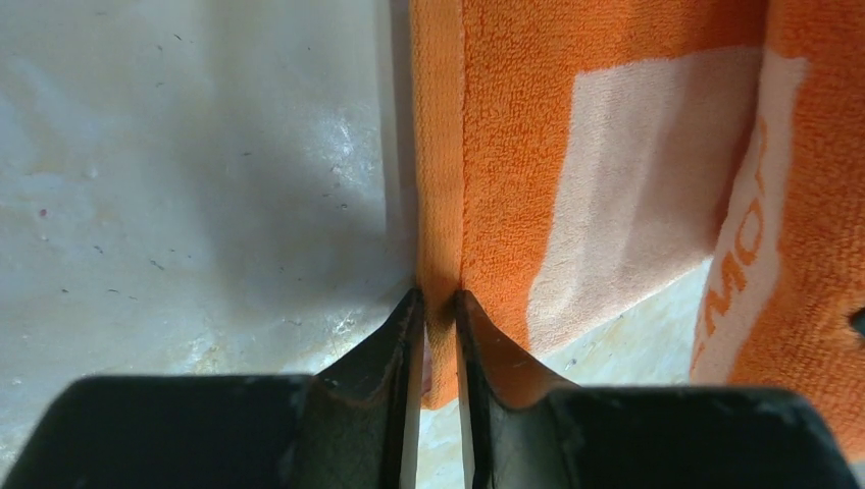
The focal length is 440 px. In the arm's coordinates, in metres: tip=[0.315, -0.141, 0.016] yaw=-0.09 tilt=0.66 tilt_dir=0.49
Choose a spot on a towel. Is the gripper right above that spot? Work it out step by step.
Towel: at (510, 153)
Going straight down, the gripper lands at: (439, 301)
Error right in the picture ≈ 0.026 m
Error up in the picture ≈ 0.048 m
Picture right, in the arm's axes = (cos(yaw), sin(yaw)) = (cos(-0.09), sin(-0.09)) = (0.996, -0.090)
Picture up, in the arm's axes = (-sin(yaw), cos(yaw)) = (0.090, 0.996)
Move = error right · picture right + error up · picture up = 0.026 · (0.996, -0.090) + 0.048 · (0.090, 0.996) = (0.030, 0.045) m
Goal = tip + move = (0.315, -0.141) + (0.030, 0.045) = (0.345, -0.096) m
Length of the move = √(0.030² + 0.045²) = 0.054 m
Lined up (within 0.02 m)? 0.054 ≥ 0.02, so no
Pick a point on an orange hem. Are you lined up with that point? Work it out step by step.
Orange hem: at (438, 295)
Going straight down, the gripper lands at: (439, 301)
Error right in the picture ≈ -0.001 m
Error up in the picture ≈ 0.004 m
Picture right, in the arm's axes = (cos(yaw), sin(yaw)) = (cos(-0.09), sin(-0.09)) = (0.996, -0.090)
Picture up, in the arm's axes = (-sin(yaw), cos(yaw)) = (0.090, 0.996)
Move = error right · picture right + error up · picture up = -0.001 · (0.996, -0.090) + 0.004 · (0.090, 0.996) = (-0.001, 0.004) m
Goal = tip + move = (0.315, -0.141) + (-0.001, 0.004) = (0.314, -0.137) m
Length of the move = √((-0.001)² + 0.004²) = 0.004 m
Lined up (within 0.02 m)? 0.004 < 0.02, so yes
